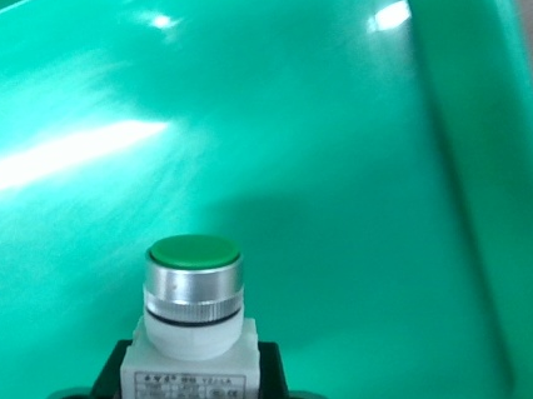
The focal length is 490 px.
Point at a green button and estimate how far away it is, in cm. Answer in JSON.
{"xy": [193, 253], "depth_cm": 13.3}
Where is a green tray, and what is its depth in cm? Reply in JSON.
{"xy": [68, 81], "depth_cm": 17.0}
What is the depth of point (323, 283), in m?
0.186
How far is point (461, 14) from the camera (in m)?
0.149
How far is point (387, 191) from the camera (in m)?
0.179
